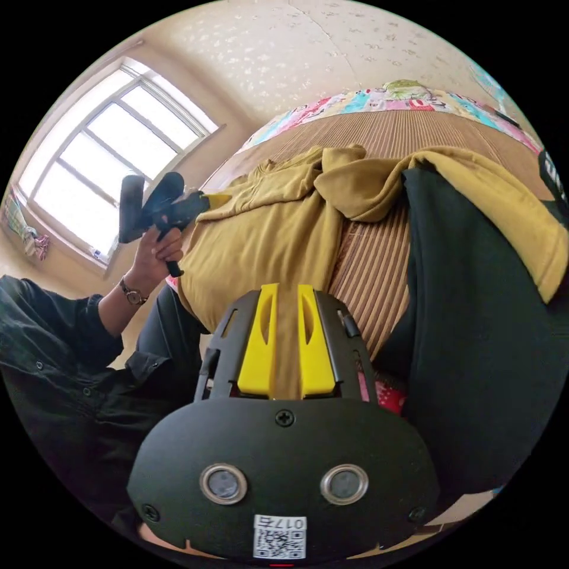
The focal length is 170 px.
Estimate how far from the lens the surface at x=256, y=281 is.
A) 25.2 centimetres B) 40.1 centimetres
A
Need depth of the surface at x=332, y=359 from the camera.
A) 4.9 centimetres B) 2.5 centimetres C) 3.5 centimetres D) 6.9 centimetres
D
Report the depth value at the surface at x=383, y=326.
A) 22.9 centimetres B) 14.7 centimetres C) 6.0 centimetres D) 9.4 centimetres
B
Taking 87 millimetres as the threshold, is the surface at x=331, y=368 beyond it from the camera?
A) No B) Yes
A
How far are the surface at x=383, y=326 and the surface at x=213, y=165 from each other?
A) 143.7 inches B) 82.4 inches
B
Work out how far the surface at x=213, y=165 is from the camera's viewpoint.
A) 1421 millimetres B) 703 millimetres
A
